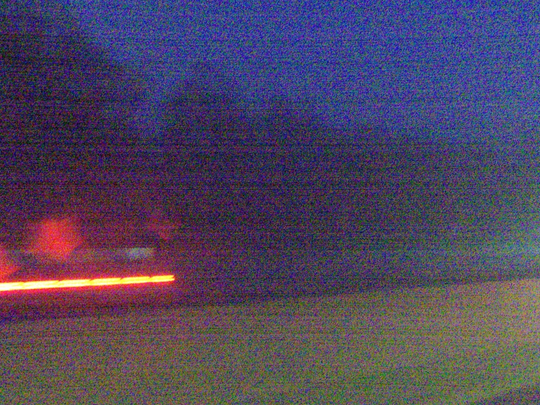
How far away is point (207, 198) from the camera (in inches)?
1487

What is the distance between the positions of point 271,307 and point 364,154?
50.0 m

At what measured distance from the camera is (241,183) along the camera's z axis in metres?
39.9

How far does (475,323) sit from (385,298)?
3.75ft

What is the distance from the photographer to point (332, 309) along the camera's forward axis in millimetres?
3429

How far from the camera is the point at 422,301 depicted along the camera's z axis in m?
3.91

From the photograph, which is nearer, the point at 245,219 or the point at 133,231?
the point at 133,231

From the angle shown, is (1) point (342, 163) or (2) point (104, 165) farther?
(1) point (342, 163)

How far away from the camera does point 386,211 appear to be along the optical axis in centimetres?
4733

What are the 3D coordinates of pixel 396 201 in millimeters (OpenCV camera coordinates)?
(13085, -129, 47773)

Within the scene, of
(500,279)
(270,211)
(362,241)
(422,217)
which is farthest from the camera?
(422,217)

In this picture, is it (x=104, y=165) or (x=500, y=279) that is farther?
(x=104, y=165)

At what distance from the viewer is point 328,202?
44336 mm

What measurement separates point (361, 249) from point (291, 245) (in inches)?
283

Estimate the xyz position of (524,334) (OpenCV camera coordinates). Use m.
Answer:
(2.54, 1.26, 4.56)

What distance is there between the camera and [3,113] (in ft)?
129

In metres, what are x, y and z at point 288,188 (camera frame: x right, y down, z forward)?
(1.96, -1.36, 48.45)

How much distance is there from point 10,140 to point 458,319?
41.8m

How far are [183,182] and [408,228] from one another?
2421 cm

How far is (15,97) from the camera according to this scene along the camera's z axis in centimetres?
3991

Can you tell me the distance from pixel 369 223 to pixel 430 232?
8.05 meters

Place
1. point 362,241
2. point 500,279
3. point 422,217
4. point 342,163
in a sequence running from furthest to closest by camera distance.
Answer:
point 342,163 > point 422,217 > point 362,241 > point 500,279

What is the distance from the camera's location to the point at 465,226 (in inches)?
2070
